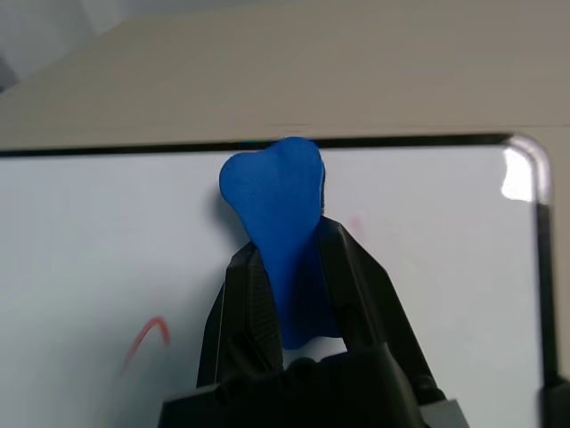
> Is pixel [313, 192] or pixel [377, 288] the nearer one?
pixel [377, 288]
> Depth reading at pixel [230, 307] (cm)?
9.6 cm
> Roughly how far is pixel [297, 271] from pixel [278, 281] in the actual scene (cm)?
0.8 cm
